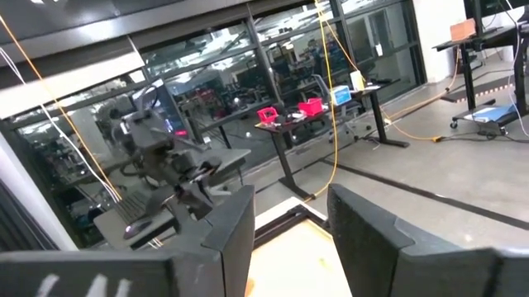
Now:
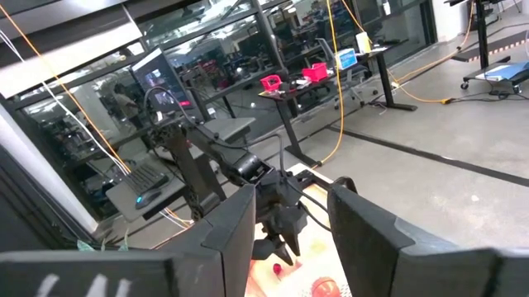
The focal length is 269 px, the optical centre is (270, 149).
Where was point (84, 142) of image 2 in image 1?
[75, 165]
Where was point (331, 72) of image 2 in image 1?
[326, 107]
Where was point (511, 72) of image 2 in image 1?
[496, 114]
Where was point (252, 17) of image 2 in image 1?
[251, 52]
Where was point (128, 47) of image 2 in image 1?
[130, 74]
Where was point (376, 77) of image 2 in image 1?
[369, 114]
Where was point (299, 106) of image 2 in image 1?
[294, 137]
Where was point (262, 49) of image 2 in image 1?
[260, 82]
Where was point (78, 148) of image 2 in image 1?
[68, 171]
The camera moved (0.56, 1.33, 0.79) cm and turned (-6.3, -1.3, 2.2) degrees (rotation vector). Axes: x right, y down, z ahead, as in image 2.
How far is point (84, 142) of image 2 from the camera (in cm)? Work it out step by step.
Match in image 1: (75, 165)
Lens distortion: small
Without the rotation = (75, 165) rotated by (6.3, 1.3, -2.2) degrees = (85, 143)
Shift in x = 85 − 84 = 1 px, too small to triangulate
Estimated depth ≈ 347.1 cm
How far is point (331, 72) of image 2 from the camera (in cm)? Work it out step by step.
Match in image 1: (326, 107)
Lens distortion: small
Without the rotation = (326, 107) rotated by (6.3, 1.3, -2.2) degrees = (332, 73)
Shift in x = 332 − 331 = 1 px, too small to triangulate
Estimated depth ≈ 270.0 cm
